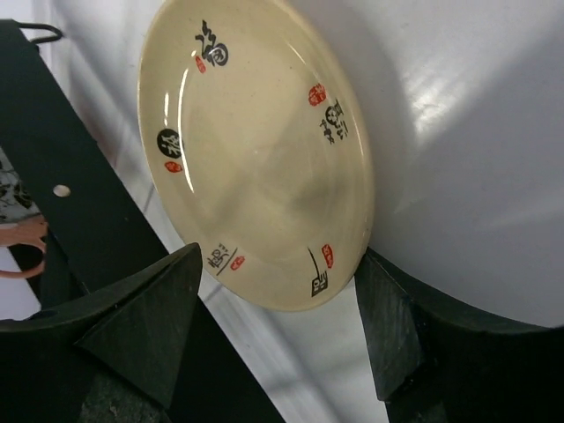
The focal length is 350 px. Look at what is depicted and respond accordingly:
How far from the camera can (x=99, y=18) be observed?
0.700ft

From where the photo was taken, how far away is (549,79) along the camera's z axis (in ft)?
0.289

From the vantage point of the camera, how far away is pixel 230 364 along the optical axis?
20.5cm

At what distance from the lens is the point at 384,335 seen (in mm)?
100

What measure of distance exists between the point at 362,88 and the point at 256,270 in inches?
4.45

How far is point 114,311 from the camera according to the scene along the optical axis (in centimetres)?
7.8

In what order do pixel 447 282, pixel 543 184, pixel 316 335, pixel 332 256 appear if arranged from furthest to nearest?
pixel 316 335 → pixel 332 256 → pixel 447 282 → pixel 543 184

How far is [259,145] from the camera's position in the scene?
169mm

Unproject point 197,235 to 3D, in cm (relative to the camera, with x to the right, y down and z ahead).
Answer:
(-5.5, 1.6, 21.0)

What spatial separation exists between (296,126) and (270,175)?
0.105 ft

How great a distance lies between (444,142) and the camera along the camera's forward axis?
11.0 cm

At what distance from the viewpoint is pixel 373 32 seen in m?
0.112

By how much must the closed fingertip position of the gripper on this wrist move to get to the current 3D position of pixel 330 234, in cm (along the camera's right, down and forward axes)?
(2.4, -0.7, 0.5)

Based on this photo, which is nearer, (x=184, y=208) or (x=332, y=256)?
(x=332, y=256)

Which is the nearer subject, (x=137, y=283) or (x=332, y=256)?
(x=137, y=283)

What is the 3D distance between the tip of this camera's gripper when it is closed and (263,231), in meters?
0.041

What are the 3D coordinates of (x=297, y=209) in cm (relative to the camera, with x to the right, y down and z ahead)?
(0.4, 0.0, 16.8)

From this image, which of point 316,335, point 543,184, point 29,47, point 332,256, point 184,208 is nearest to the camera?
point 543,184

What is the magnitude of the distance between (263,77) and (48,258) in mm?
159

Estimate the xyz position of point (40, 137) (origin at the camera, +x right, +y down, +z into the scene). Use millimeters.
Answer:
(-158, -46, 218)

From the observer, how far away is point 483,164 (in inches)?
4.14

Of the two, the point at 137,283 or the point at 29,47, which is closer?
the point at 137,283

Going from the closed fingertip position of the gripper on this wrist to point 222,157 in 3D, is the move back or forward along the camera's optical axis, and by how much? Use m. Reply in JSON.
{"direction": "forward", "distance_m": 0.040}

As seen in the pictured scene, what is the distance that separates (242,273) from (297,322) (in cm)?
4.2

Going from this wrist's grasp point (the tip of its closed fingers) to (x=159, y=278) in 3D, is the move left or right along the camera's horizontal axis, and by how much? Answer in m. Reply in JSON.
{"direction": "left", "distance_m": 0.033}

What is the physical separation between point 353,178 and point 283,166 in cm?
4.7

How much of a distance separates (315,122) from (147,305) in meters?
0.092
